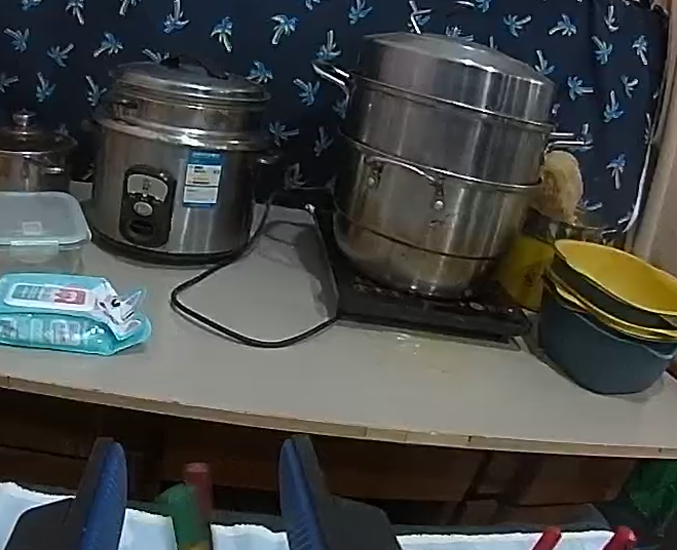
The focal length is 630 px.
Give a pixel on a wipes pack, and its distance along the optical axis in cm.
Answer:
(57, 316), 59.8 cm

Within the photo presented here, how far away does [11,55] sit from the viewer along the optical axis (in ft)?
3.212

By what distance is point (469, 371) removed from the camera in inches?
30.45

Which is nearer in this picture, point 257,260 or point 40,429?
point 40,429

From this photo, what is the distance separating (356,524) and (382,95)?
73.0cm

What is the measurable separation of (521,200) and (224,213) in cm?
41.0

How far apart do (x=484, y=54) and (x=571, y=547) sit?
1.864ft

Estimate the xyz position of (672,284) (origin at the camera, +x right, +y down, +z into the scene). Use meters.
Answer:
(0.504, 0.012, 0.850)

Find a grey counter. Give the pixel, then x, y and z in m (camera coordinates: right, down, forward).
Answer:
(303, 362), at (-0.038, 0.097, 0.699)

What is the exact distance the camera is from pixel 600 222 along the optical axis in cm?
108.1

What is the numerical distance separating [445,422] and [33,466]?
508mm

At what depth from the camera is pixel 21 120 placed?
3.035 feet

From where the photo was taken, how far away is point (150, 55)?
1002 mm

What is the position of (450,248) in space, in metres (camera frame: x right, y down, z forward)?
(0.146, -0.034, 0.811)

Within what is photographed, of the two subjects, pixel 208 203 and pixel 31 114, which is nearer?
pixel 208 203

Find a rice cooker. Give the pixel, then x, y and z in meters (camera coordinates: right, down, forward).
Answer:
(180, 167), at (-0.202, -0.140, 0.791)

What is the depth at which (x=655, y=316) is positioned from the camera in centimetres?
72.7

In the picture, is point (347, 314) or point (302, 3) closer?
point (347, 314)

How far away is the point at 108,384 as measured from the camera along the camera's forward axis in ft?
1.886

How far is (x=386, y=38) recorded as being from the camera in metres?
0.779

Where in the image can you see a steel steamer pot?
(447, 157)
